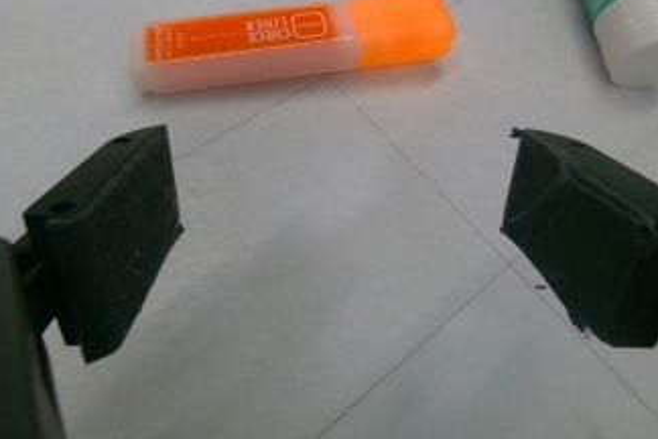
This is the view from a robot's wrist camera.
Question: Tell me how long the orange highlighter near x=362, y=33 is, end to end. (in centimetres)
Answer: 11.4 centimeters.

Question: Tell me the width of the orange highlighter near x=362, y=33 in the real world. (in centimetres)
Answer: 2.4 centimeters.

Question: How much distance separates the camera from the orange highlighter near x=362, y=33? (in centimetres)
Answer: 15.4 centimeters.

